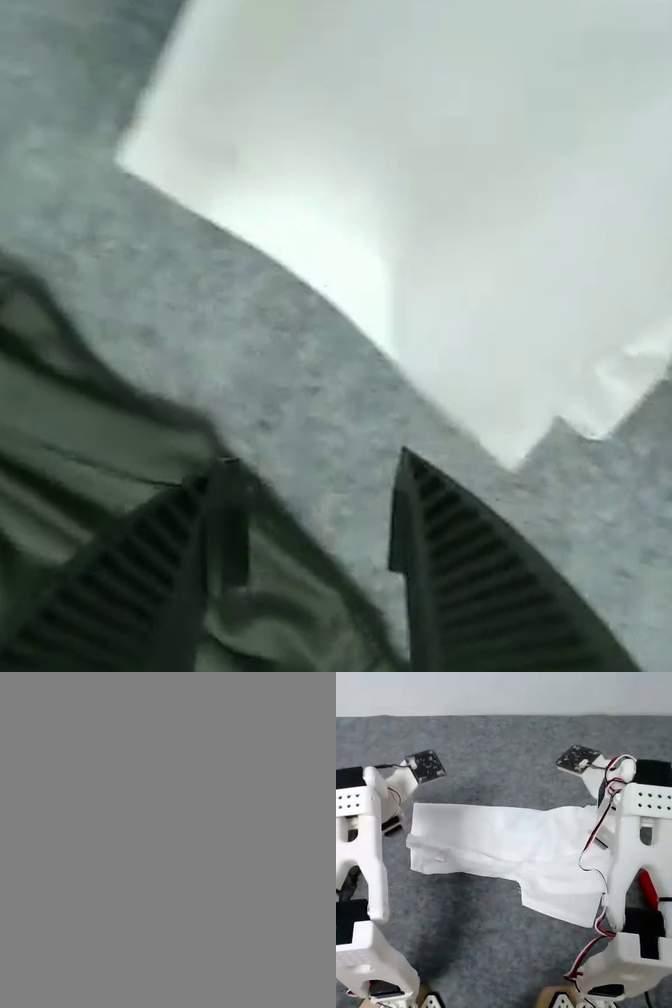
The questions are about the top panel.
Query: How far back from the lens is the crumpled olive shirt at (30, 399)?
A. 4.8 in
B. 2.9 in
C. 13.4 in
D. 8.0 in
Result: D.
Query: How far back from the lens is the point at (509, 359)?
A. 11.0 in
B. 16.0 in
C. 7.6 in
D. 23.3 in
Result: C.
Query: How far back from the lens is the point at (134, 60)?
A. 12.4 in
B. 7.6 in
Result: B.
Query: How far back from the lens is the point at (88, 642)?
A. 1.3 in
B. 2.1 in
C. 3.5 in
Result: C.
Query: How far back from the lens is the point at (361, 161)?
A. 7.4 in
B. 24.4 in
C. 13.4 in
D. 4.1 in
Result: A.
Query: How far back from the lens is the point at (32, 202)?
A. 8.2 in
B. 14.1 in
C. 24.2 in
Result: A.
